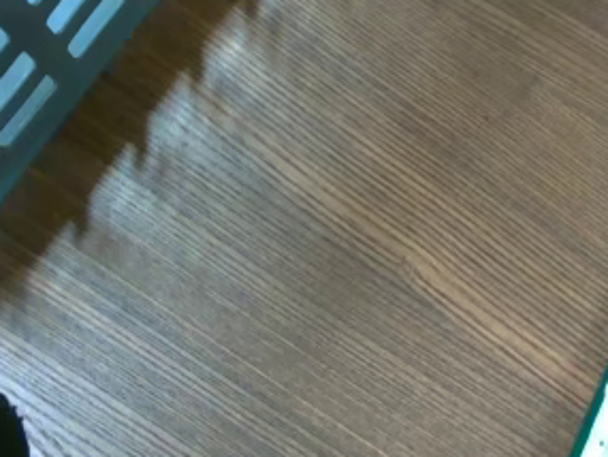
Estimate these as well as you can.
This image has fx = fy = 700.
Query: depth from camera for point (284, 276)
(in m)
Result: The depth is 0.271m.
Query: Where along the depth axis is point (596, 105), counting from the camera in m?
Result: Point (596, 105) sits about 0.274m away.
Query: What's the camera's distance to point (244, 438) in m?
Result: It's 0.263m away.
